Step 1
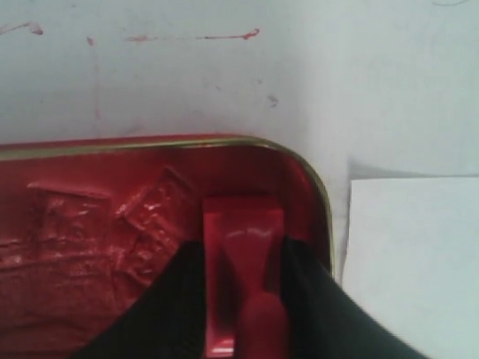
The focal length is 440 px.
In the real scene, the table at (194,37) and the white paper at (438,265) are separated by 0.115m, point to point.
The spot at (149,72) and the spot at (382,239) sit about 0.097m from each other.
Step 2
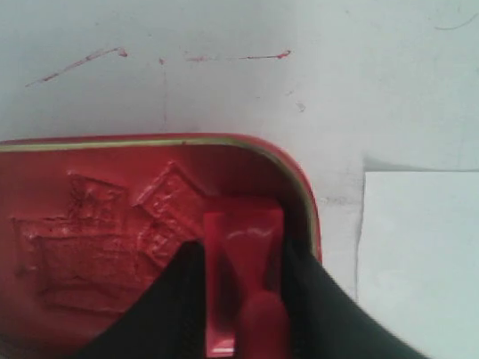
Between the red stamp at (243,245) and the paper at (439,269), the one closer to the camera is the red stamp.
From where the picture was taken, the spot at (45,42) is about 0.167m away.
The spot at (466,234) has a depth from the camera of 0.187m.
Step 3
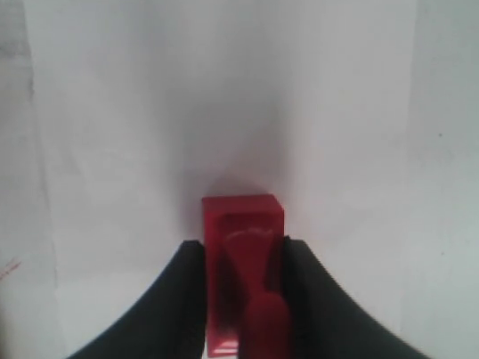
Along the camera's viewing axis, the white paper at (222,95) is 0.119m out.
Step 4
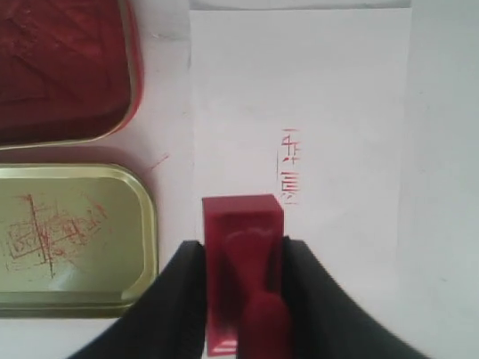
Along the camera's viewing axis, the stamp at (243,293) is 0.108m out.
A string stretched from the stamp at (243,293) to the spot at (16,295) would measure 0.189m.
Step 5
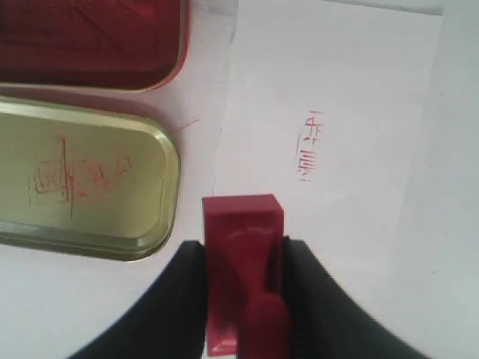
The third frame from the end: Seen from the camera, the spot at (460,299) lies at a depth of 0.145m.
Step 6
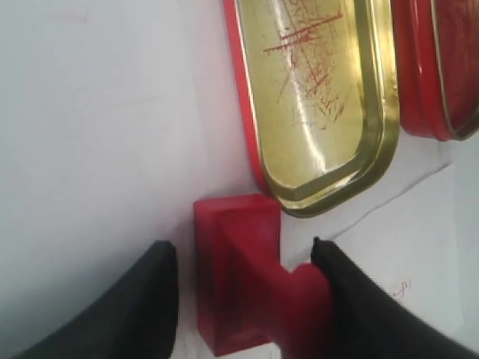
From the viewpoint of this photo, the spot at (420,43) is 0.184m away.
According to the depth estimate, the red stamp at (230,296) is 0.119m from the camera.
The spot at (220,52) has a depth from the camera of 0.138m.
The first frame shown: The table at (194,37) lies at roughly 0.134m from the camera.
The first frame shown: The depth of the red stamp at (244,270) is 0.110m.
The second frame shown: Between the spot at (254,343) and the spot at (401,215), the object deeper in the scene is the spot at (401,215).
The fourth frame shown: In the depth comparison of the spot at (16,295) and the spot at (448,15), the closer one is the spot at (448,15).
